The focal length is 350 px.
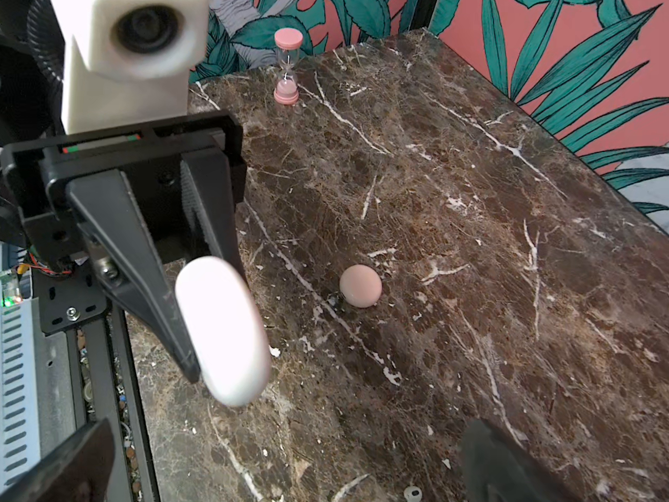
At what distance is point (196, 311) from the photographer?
11.1 cm

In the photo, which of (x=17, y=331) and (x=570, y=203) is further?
(x=570, y=203)

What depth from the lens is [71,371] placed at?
0.335 metres

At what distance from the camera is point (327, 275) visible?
17.49 inches

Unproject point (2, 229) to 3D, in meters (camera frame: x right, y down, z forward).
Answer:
(-0.303, -0.018, 0.282)

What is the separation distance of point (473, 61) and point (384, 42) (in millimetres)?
184

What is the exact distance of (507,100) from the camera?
2.248ft

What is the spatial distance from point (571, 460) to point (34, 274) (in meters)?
0.603

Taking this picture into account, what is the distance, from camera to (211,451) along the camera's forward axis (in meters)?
0.329

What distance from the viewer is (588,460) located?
38.9 centimetres

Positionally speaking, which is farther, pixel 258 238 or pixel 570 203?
pixel 570 203

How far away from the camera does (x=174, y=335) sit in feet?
0.386

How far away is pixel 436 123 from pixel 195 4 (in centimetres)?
59.4

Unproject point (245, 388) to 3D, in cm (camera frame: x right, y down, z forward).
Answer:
(-2.9, 4.1, 11.1)

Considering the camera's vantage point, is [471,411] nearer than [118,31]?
No

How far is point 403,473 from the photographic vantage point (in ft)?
1.154

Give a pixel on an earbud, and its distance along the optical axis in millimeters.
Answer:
(415,499), 336 millimeters

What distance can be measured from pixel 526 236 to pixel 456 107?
10.29 inches
